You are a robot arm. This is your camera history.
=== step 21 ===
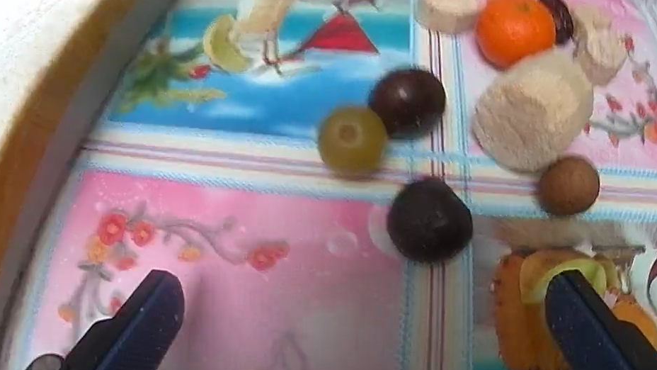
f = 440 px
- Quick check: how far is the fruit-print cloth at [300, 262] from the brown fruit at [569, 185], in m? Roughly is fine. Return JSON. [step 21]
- {"answer_m": 0.09}
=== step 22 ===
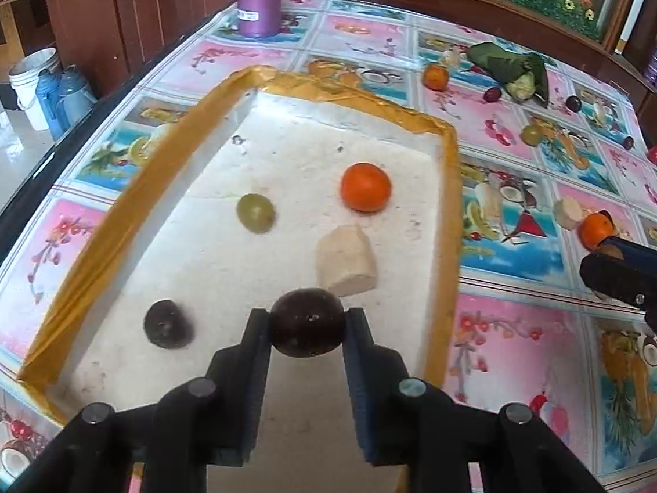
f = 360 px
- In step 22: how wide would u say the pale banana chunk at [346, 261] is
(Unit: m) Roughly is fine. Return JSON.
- {"answer_m": 0.04}
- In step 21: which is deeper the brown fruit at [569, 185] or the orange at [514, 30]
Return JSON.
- {"answer": "orange"}
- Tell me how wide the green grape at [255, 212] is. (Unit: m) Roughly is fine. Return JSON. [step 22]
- {"answer_m": 0.03}
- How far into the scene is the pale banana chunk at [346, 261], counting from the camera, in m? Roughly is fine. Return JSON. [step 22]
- {"answer_m": 0.19}
